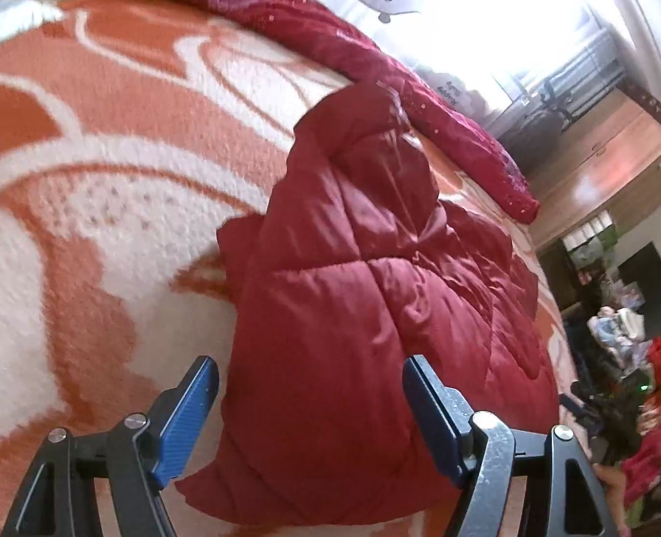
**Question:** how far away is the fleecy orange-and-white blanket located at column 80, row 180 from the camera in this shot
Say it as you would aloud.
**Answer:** sixteen centimetres

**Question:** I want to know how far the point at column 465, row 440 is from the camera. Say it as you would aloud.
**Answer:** seven centimetres

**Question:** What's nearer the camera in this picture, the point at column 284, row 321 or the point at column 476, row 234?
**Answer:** the point at column 284, row 321

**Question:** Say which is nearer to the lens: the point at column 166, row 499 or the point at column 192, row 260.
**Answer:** the point at column 166, row 499

